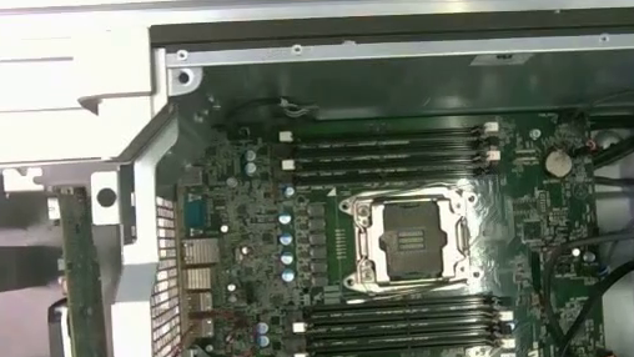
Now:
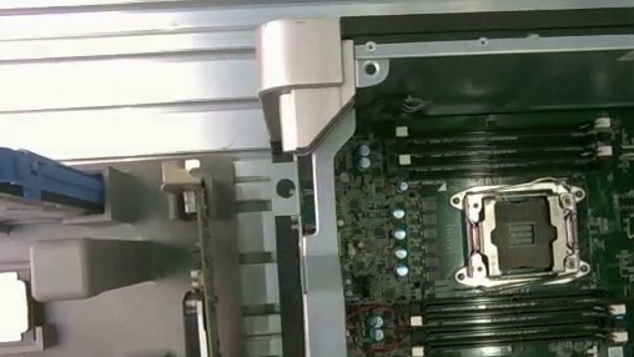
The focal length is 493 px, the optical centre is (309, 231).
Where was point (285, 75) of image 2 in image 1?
[96, 84]
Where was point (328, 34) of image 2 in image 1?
[138, 42]
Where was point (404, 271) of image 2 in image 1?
[290, 277]
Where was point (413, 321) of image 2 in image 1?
[296, 327]
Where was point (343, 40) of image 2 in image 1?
[154, 49]
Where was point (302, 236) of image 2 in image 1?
[123, 245]
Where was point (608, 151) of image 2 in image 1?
[496, 156]
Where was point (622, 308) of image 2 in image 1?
[509, 315]
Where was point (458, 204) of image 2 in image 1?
[347, 209]
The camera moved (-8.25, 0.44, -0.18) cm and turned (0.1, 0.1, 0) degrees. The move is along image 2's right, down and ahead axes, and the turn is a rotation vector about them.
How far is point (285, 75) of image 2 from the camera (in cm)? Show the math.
Match in image 1: (96, 84)
Lens distortion: small
With the camera's turn undone = (96, 84) rotated by (-0.1, -0.1, 0) degrees = (95, 85)
Shift in x = 95 - 285 = -190 px
Pixels from centre = 95 - 309 = -214 px
Depth = (focal length * move right - pixels from centre * move ahead) / shift = (493 * (-8.25) - (-214) * (-0.18)) / (-190) = (-4067.25 - 38.52) / (-190) = -4105.77 / (-190) = 21.6 cm
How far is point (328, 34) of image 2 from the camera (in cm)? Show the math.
Match in image 1: (138, 42)
Lens distortion: small
With the camera's turn undone = (138, 42) rotated by (-0.1, -0.1, 0) degrees = (137, 43)
Shift in x = 137 - 328 = -191 px
Pixels from centre = 137 - 309 = -172 px
Depth = (focal length * move right - pixels from centre * move ahead) / shift = (493 * (-8.25) - (-172) * (-0.18)) / (-191) = (-4067.25 - 30.96) / (-191) = -4098.21 / (-191) = 21.5 cm
